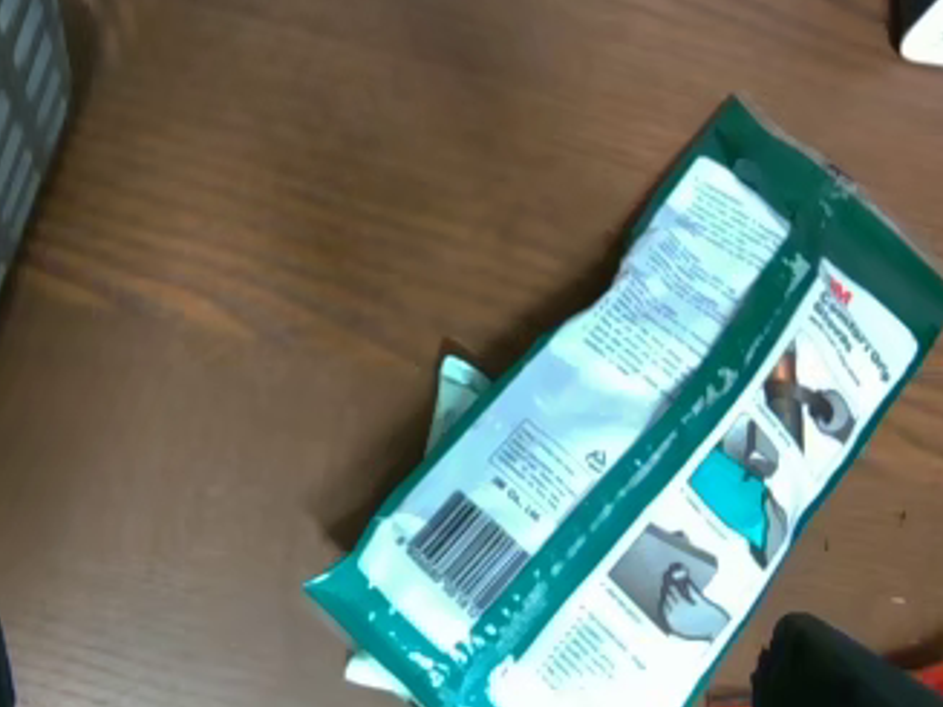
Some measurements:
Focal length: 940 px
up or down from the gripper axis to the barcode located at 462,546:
down
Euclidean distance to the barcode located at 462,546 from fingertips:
24.9 centimeters
